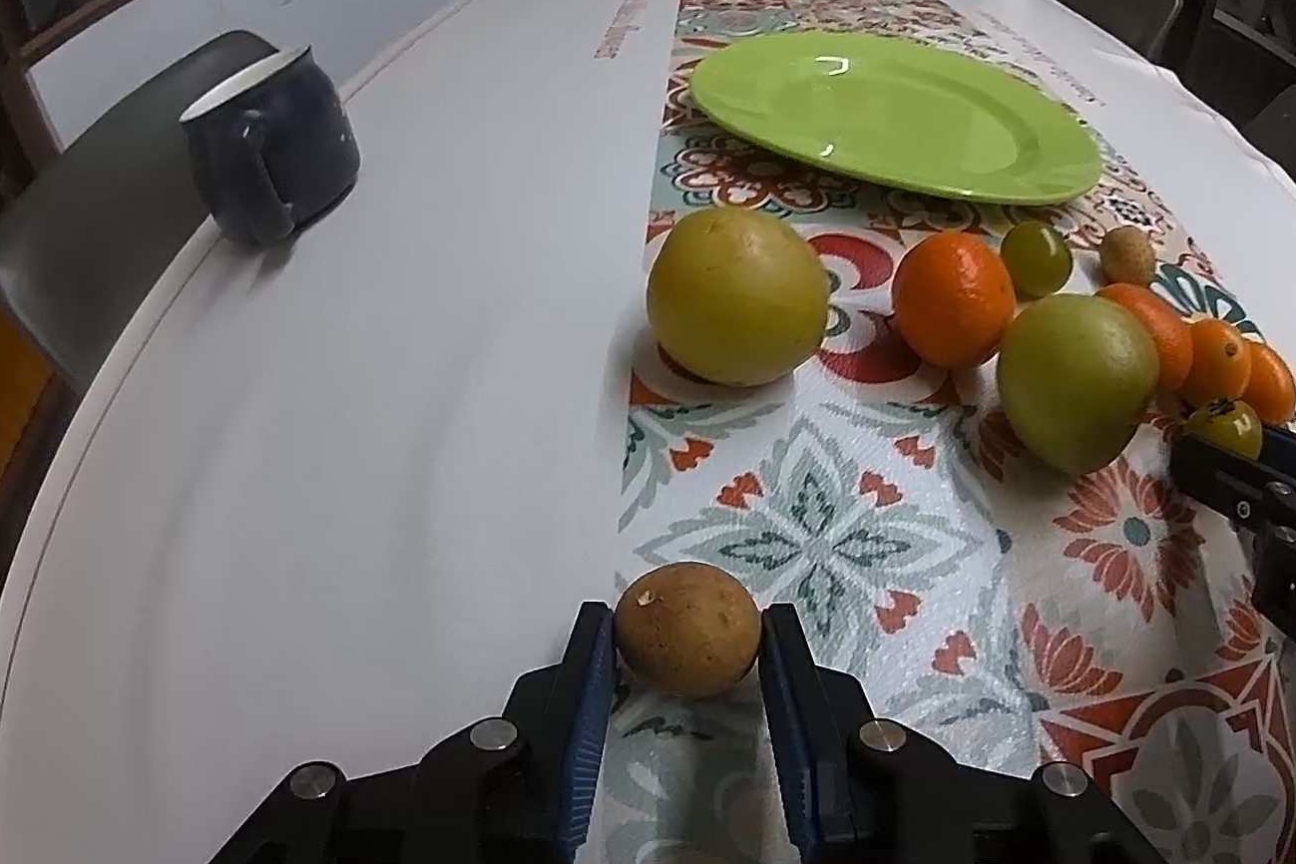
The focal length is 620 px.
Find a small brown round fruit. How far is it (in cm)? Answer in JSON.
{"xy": [689, 632], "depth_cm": 9.9}
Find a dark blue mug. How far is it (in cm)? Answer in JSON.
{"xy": [280, 138], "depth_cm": 21.0}
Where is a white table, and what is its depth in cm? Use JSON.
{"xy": [395, 387], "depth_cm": 18.4}
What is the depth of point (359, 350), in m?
0.20
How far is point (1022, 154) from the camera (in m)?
0.25
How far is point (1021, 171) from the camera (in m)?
0.23
